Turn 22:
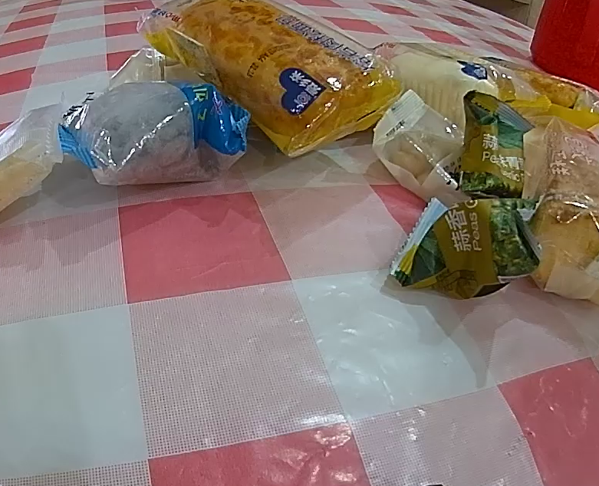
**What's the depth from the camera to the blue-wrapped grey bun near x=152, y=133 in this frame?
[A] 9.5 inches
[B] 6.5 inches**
B

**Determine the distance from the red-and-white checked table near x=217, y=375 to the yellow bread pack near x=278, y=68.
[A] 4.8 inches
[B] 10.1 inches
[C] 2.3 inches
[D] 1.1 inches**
A

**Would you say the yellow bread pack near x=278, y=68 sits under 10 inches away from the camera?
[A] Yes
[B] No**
A

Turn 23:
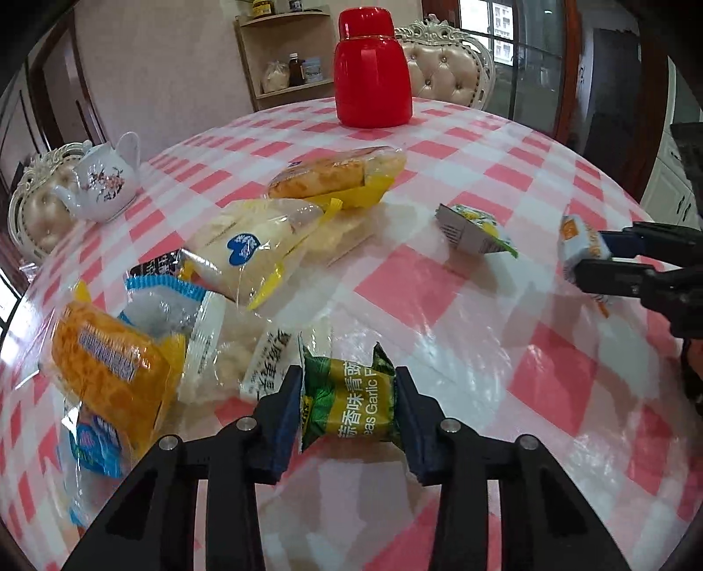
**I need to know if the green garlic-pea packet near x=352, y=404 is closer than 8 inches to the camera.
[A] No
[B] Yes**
B

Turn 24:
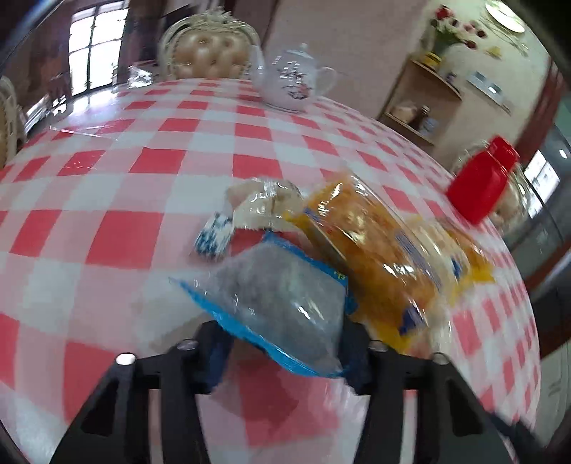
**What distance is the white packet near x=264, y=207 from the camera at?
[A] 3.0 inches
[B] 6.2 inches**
B

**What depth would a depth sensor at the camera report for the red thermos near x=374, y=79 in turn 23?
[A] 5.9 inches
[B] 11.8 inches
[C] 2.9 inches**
B

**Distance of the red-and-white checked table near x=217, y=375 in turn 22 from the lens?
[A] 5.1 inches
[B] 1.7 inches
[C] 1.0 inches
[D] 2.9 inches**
A

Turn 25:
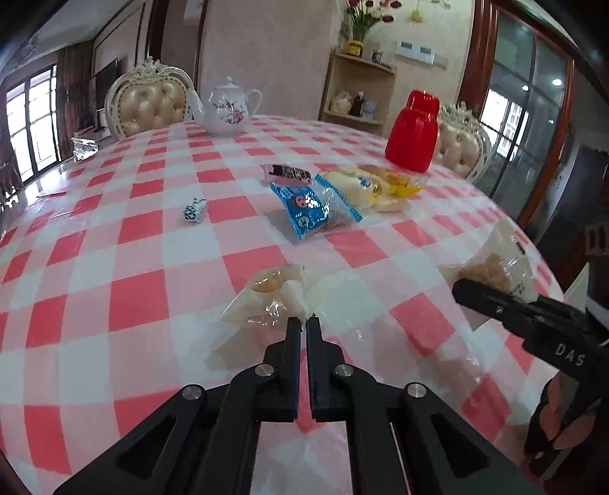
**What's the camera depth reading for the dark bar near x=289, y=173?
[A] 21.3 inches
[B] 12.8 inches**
B

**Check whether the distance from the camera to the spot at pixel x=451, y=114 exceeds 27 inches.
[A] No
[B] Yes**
B

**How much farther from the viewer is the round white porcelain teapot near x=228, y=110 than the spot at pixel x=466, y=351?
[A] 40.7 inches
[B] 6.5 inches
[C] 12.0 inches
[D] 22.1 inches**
C

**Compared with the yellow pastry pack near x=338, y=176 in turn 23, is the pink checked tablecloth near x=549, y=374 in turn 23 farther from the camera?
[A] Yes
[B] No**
B

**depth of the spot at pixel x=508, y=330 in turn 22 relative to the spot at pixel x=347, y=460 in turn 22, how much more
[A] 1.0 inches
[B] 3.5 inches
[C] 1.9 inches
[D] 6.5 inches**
C

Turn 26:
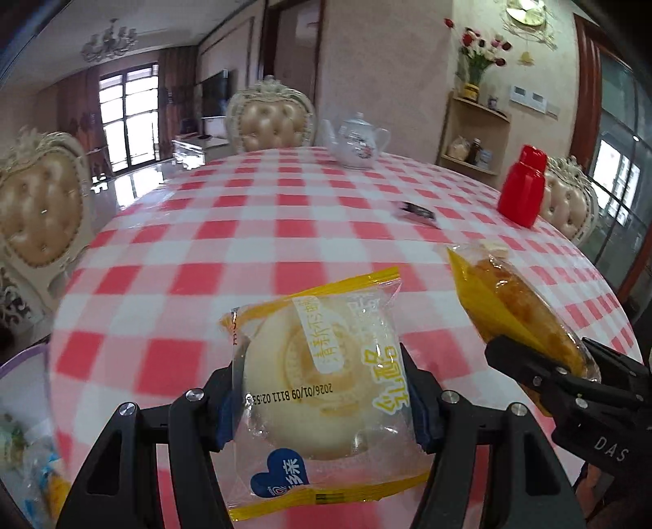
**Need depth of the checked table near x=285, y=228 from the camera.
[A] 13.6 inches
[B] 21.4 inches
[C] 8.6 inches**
A

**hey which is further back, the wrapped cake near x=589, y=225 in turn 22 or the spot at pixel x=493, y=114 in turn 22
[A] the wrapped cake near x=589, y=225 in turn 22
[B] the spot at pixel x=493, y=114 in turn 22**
B

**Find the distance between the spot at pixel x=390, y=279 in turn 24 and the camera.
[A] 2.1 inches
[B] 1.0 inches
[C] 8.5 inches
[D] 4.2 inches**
D

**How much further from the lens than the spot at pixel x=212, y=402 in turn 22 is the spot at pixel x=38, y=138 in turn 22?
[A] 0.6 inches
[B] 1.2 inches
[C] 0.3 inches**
B

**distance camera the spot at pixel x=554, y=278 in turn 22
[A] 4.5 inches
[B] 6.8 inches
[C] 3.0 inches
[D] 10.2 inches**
B

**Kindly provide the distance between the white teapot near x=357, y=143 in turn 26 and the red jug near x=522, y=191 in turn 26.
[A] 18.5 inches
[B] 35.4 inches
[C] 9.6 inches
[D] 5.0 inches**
A

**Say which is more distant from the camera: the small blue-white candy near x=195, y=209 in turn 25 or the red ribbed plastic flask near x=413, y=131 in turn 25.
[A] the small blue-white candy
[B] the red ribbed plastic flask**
B

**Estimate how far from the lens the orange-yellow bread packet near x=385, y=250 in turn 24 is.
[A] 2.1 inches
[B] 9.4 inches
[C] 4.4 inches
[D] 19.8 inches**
C

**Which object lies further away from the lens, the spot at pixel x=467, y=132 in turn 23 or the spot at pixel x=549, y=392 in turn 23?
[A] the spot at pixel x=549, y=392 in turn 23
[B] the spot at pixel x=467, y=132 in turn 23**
B

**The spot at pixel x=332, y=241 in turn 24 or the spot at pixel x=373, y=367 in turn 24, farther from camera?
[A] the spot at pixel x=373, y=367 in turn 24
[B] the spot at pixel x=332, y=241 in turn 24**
B

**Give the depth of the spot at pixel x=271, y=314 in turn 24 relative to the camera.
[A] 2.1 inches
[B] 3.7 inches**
B

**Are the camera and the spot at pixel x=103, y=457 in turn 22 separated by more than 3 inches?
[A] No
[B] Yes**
B

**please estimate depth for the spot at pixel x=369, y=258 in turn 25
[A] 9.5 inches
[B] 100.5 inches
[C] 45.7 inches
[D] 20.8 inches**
A

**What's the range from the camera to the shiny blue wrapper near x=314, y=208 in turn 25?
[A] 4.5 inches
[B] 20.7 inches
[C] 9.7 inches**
C

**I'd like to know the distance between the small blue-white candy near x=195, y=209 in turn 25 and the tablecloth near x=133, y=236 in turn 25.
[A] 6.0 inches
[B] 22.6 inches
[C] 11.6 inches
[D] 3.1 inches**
D

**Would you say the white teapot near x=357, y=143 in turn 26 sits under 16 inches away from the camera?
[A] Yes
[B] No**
B

